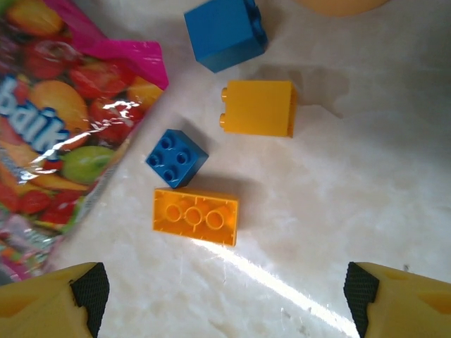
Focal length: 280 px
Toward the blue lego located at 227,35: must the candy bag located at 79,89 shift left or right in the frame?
Right.
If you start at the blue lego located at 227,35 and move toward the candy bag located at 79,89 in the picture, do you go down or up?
Down.
